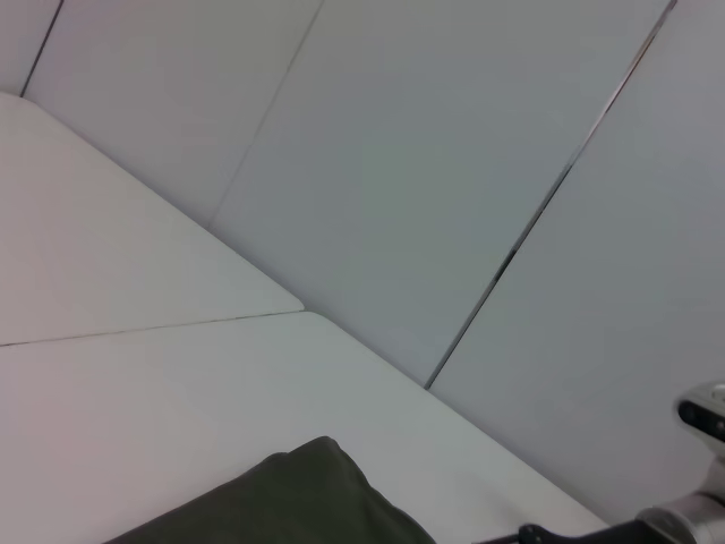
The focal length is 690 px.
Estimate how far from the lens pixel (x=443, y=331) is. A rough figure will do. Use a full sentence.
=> The estimated depth of pixel (x=443, y=331) from the camera is 840 mm.
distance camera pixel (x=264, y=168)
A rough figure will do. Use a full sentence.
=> Seen from the camera, pixel (x=264, y=168) lies at a depth of 930 mm.
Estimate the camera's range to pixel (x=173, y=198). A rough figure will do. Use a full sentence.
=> Judging by eye, pixel (x=173, y=198) is 990 mm from the camera.
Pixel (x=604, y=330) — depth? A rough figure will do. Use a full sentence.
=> The image puts pixel (x=604, y=330) at a depth of 771 mm.
